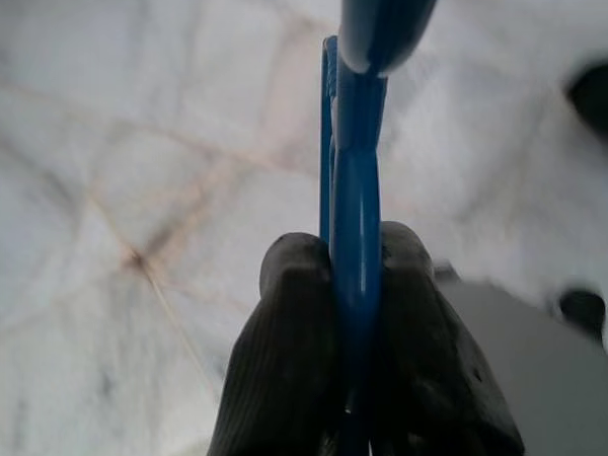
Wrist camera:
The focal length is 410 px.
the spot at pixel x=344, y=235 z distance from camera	70 millimeters.
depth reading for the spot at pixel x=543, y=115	623 millimeters.
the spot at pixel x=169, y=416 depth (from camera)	678 millimeters.
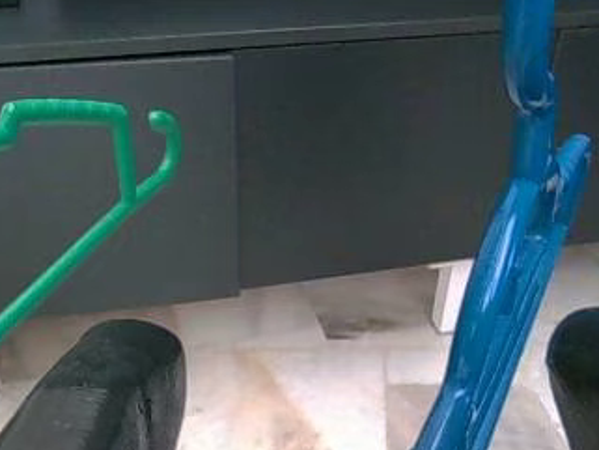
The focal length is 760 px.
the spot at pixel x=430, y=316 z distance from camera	1247 millimeters.
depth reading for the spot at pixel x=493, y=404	144 millimeters.
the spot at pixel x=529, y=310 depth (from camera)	155 millimeters.
